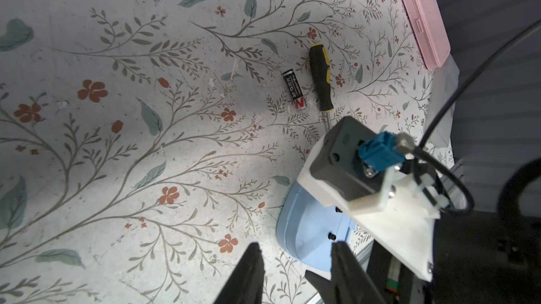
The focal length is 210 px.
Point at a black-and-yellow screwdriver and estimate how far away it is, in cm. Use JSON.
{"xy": [318, 56], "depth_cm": 26.1}
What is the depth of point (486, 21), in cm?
47.4
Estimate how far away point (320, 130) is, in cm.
28.5
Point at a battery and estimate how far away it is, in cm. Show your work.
Location: (289, 77)
Edge pixels: (287, 70), (303, 108)
Size in the image = √((303 - 287)² + (108 - 70)²) = 41 px
Actual size ≈ 4.7 cm
Distance from the camera = focal length · actual size / size in the image = 210 · 4.7 / 41 = 24.1 cm
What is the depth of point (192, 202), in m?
0.192
